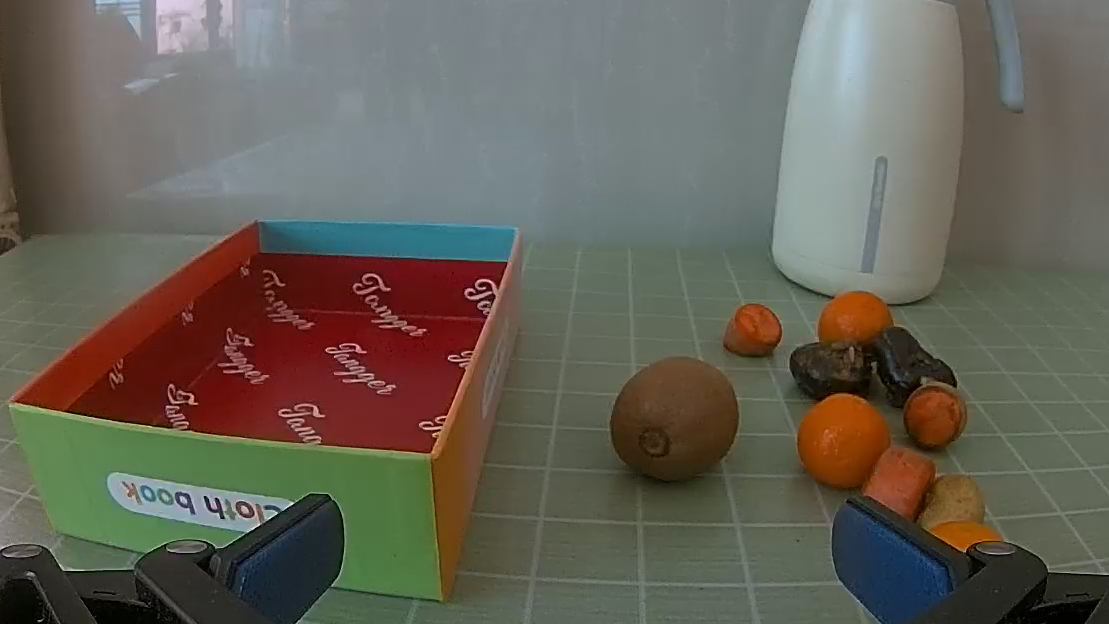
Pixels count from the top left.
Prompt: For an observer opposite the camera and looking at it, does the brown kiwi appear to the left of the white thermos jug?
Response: no

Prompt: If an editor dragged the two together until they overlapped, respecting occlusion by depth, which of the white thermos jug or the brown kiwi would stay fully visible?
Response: the brown kiwi

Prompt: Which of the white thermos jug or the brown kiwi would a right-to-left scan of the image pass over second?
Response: the brown kiwi

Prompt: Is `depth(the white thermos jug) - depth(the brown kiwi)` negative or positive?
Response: positive

